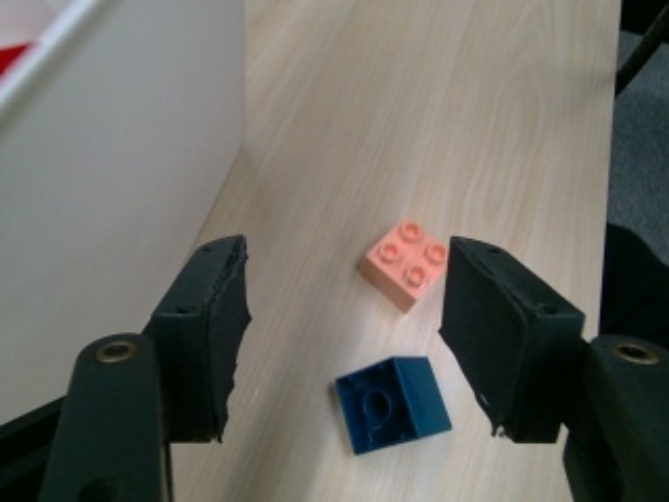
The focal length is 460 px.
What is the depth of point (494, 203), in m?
0.26
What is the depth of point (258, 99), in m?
0.28
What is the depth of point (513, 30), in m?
0.32
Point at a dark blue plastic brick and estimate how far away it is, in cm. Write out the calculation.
Location: (391, 398)
Edge pixels: (346, 414), (438, 389)
Size in the image = sqrt((438 - 346)^2 + (414 - 389)^2) = 95 px
True size ≈ 4.0 cm
Depth = focal length * true size / size in the image = 460 * 4.0 / 95 = 19.4 cm
